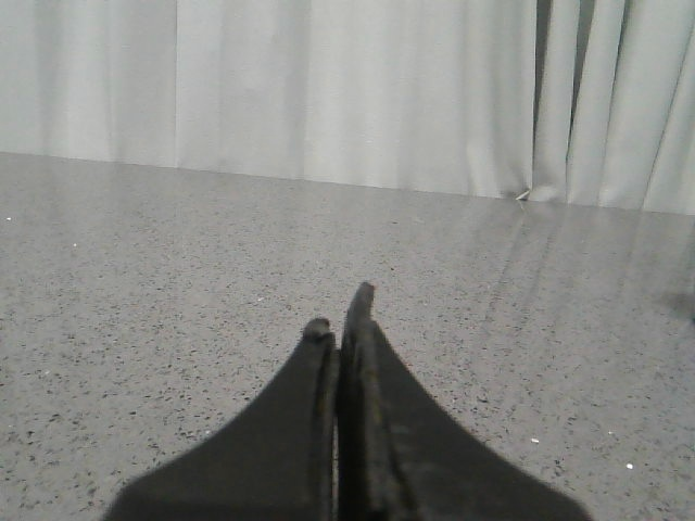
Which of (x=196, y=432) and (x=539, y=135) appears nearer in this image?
(x=196, y=432)

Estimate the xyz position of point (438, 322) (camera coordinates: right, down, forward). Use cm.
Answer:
(6.5, 6.2, 38.4)

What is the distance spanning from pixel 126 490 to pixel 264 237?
479mm

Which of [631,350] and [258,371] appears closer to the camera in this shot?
[258,371]

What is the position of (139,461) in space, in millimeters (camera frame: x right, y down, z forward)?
(-90, 97, 230)

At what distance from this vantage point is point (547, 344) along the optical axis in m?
0.369

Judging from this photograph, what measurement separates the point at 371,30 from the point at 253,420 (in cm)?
72.1

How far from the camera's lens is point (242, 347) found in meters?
0.326

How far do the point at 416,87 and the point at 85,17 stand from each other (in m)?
0.456

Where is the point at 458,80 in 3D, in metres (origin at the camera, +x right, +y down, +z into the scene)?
(0.155, -0.219, 0.751)

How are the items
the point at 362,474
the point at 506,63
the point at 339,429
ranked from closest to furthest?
the point at 362,474 < the point at 339,429 < the point at 506,63

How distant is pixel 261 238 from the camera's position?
1.728ft

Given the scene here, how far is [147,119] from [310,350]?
73.7 centimetres

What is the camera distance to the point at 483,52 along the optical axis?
0.738 m

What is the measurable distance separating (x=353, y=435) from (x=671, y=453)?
0.257 metres

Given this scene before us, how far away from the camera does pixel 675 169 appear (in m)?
0.805

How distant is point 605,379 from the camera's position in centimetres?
33.2

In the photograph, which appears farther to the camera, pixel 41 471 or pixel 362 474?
pixel 41 471

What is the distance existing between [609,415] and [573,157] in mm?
576

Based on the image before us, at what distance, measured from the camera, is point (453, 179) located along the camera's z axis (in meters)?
0.803

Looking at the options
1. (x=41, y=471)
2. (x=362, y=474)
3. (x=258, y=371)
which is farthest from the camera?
(x=258, y=371)

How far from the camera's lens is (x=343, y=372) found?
11.1 cm

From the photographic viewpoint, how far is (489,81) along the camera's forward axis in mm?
752
